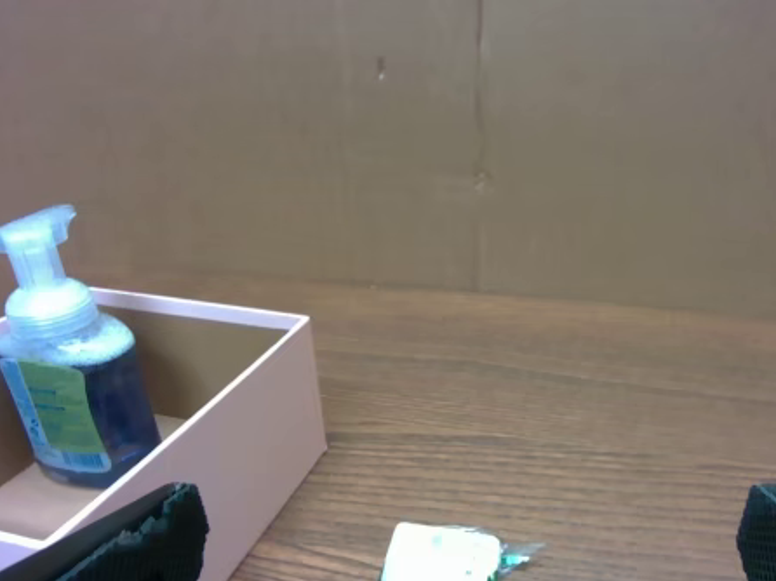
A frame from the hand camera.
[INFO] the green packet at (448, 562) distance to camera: 11.0in.
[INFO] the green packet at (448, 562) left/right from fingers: Left by 0.4in.
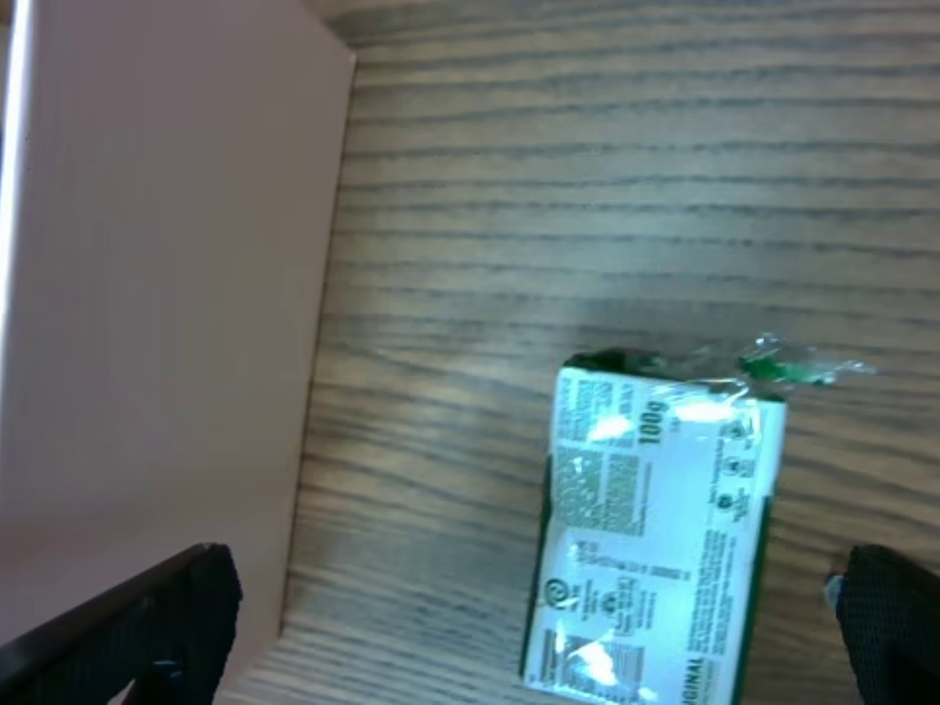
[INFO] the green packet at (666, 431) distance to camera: 6.2in.
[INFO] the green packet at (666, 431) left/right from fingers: Right by 1.3in.
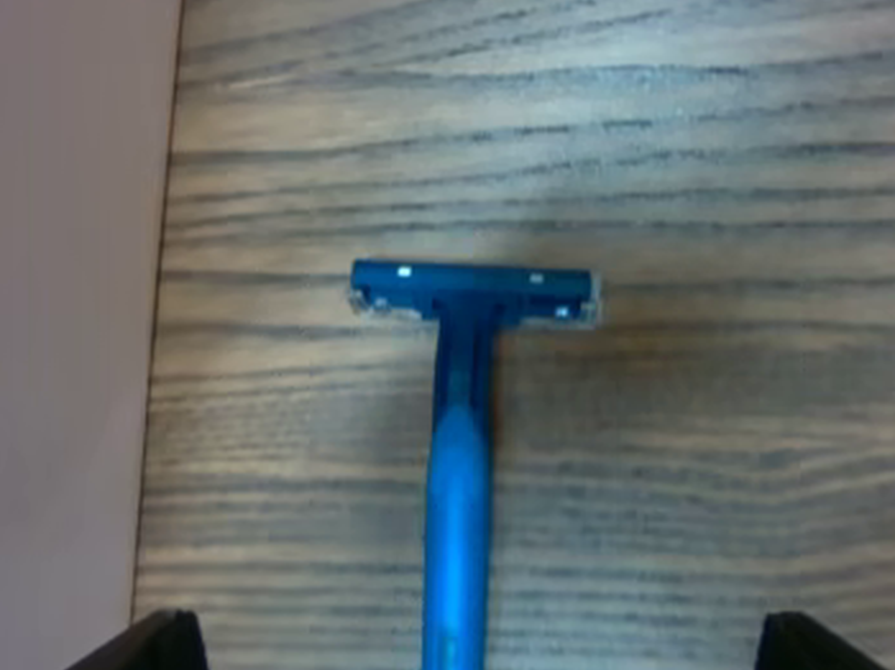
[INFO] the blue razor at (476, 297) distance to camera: 5.8in.
